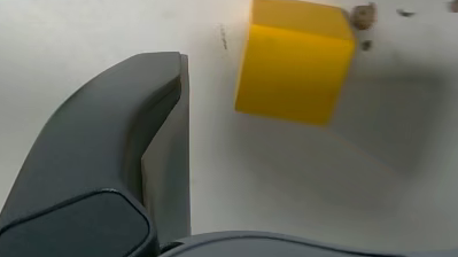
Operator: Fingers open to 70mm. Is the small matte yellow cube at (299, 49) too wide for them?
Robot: no
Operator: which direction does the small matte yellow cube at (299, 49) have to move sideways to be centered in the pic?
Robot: left
